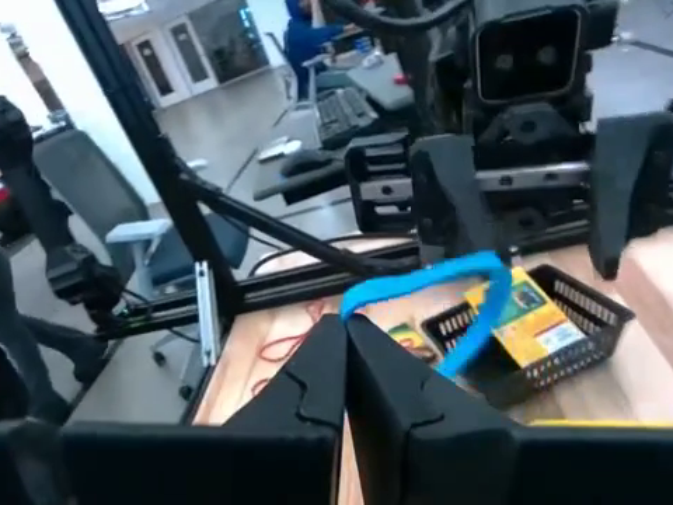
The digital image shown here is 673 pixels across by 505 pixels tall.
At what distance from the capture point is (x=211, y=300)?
65.7 cm

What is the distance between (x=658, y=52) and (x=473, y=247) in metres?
4.295

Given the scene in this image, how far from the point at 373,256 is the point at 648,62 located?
12.204ft

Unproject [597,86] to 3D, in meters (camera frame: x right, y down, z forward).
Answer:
(1.828, -1.167, 3.344)

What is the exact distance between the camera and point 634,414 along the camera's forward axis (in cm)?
39.5

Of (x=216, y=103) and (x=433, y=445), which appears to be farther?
(x=216, y=103)

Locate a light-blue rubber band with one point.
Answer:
(450, 303)

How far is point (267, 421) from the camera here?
0.189ft

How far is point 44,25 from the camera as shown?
342.8 centimetres

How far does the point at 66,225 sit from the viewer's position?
0.716 meters

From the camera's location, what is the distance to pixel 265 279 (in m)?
0.741

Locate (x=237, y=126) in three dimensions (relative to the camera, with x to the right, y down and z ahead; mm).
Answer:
(-1010, -1276, 4579)

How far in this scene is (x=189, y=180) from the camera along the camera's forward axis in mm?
605

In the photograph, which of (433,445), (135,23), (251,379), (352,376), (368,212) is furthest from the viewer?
(135,23)

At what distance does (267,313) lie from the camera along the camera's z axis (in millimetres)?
696

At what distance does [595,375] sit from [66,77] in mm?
4303

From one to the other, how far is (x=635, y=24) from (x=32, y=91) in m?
5.735

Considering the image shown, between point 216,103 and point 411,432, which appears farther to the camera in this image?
point 216,103
